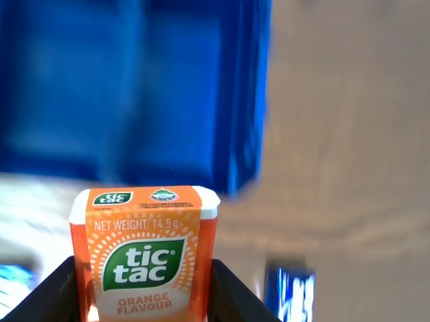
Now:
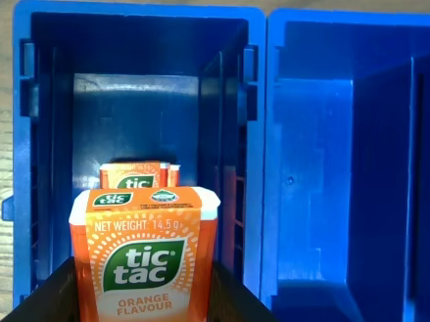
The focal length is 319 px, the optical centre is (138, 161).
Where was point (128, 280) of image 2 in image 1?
moved
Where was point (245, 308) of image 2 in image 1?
on the gripper
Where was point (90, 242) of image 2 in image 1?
moved
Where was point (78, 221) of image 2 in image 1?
moved
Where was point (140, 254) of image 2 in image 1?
moved
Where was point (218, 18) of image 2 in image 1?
out of view
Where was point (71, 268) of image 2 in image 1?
on the gripper
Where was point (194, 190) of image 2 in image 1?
on the gripper
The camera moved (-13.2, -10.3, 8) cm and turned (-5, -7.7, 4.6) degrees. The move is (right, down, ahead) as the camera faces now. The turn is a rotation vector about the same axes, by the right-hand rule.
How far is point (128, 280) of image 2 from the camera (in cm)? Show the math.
In image 1: it moved, so can't triangulate
Depth by eye: about 8.3 cm
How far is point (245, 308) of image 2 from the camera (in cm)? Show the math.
In image 1: it moves with the camera, so can't triangulate
Depth by eye: about 6.3 cm
